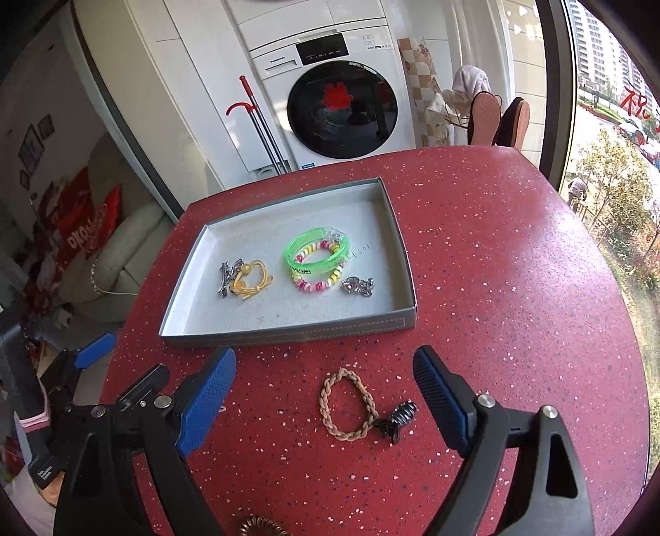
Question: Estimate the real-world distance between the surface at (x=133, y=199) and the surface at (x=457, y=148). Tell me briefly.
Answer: The distance of the surface at (x=133, y=199) from the surface at (x=457, y=148) is about 60.7 inches.

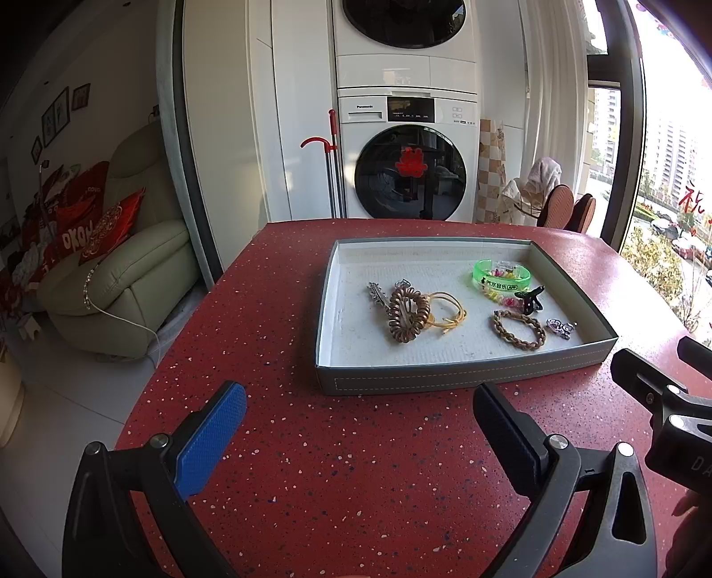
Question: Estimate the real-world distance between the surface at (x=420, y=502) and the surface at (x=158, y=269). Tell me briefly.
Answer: The distance of the surface at (x=420, y=502) from the surface at (x=158, y=269) is about 41.2 inches.

